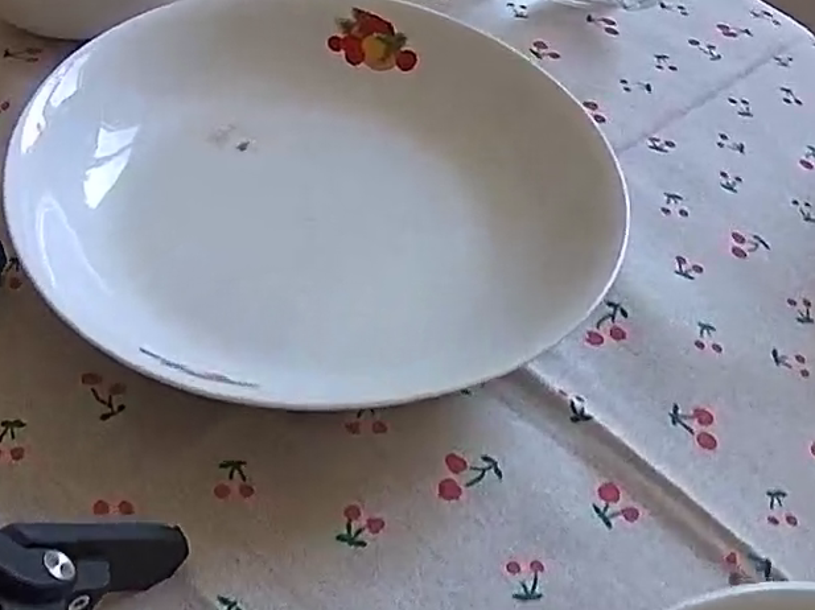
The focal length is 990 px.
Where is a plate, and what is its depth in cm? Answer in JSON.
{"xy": [320, 201], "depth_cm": 31.3}
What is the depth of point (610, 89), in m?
0.380
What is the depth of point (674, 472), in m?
0.273
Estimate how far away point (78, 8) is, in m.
0.319
